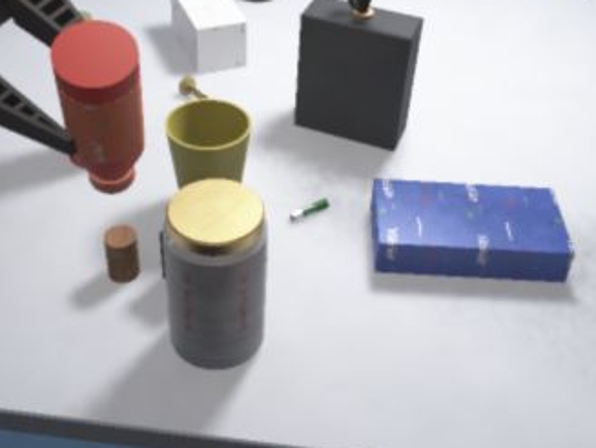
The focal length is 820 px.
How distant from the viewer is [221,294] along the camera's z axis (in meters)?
0.64

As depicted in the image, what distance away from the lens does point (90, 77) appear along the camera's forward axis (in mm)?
412

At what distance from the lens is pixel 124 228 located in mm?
763

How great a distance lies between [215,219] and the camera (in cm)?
62.7

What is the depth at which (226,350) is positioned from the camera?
0.69m

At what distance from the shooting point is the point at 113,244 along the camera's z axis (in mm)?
747

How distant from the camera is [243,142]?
78.3 centimetres

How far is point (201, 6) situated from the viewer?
104.2 centimetres

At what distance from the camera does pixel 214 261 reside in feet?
2.03

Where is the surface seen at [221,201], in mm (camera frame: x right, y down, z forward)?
(-60, -18, 642)
